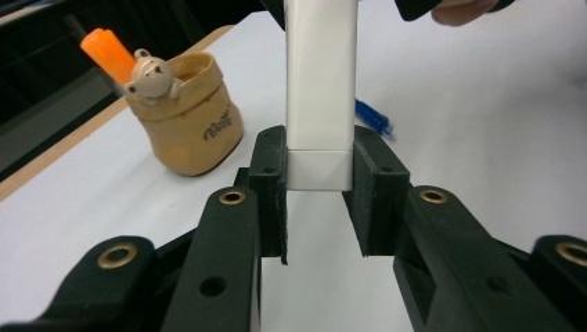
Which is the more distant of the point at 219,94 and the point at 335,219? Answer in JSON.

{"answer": "point at 219,94"}

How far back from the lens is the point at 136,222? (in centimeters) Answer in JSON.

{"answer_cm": 24.3}

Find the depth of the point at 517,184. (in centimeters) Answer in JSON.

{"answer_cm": 18.1}

